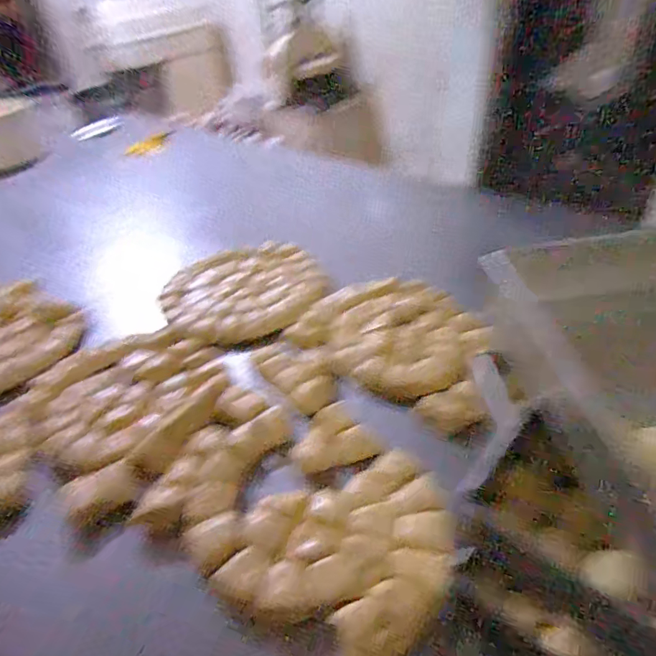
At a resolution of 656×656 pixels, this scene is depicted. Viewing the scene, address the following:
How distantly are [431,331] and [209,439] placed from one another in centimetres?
34.6

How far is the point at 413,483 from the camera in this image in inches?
19.35

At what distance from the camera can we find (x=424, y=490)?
48.5 cm

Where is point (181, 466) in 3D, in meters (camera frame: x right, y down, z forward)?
(-0.171, 0.162, 0.535)

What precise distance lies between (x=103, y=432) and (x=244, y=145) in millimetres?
2095

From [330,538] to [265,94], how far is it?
2.293 m

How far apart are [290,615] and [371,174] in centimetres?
203.9

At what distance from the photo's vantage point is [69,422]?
1.981ft

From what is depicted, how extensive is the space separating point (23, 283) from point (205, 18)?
5.338 feet

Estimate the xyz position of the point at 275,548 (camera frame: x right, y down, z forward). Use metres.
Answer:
(-0.052, 0.219, 0.454)

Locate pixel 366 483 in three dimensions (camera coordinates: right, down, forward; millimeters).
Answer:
(42, 170, 499)

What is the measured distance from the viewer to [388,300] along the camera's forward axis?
728mm

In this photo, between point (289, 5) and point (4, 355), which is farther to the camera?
point (289, 5)

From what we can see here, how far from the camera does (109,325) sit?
3.649ft

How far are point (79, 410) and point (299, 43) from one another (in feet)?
6.960

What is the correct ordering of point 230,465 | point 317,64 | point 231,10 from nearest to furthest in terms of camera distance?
point 230,465 → point 231,10 → point 317,64

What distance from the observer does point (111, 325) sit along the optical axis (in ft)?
3.664

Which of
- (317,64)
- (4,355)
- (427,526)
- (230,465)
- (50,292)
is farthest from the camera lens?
(317,64)

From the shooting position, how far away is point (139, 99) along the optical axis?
1.916 meters

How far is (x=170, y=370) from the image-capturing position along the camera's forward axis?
652 mm

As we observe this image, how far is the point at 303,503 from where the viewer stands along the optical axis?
49.1 centimetres

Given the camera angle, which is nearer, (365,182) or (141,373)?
(141,373)

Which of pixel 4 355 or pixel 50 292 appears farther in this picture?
pixel 50 292
